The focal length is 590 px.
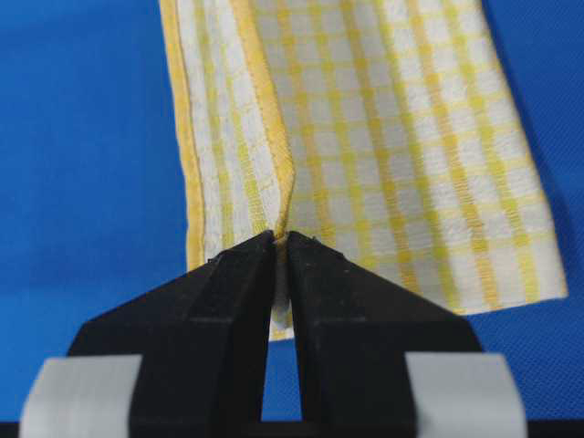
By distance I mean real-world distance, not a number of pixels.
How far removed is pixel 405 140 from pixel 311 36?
0.060m

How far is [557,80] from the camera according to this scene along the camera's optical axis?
227mm

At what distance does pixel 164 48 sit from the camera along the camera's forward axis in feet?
0.882

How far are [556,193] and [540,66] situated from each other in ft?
0.170

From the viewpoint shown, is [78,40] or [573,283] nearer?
[573,283]

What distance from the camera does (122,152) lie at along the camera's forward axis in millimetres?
264

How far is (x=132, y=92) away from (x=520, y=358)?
0.196 meters

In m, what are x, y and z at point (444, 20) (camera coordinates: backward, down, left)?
(-0.235, -0.082, -0.062)

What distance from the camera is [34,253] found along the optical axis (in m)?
0.259

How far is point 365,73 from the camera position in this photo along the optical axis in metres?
0.239

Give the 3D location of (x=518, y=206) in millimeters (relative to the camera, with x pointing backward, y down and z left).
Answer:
(-211, -7, -82)

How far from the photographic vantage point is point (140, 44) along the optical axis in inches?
10.77

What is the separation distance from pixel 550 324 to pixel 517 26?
4.62 inches

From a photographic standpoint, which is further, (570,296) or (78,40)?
(78,40)

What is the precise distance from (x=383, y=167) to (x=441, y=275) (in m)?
0.047

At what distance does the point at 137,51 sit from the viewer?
0.273 metres

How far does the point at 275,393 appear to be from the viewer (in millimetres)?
223

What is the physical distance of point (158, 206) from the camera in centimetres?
25.2

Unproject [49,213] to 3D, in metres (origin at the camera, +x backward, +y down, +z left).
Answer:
(-0.262, -0.006, 0.105)
